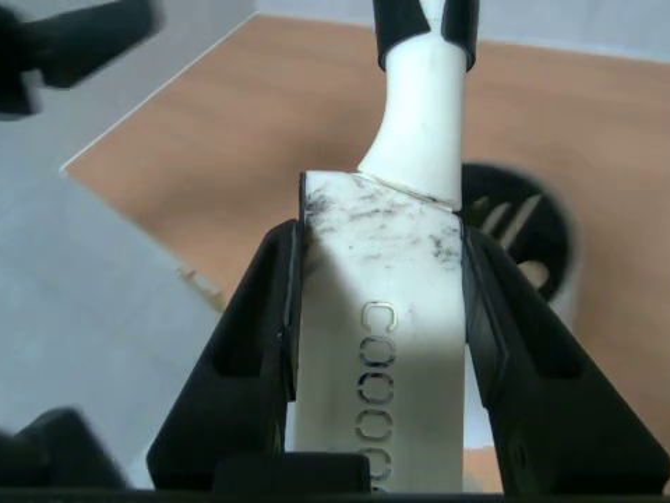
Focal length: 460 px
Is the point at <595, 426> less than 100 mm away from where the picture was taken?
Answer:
Yes.
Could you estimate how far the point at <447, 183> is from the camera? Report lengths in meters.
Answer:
About 0.127 m.
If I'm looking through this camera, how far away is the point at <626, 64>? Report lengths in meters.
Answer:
About 0.616 m.
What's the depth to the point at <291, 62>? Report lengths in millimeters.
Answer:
About 945 mm.
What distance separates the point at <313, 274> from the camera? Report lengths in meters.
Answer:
About 0.119 m.
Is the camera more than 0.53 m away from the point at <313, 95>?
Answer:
Yes.
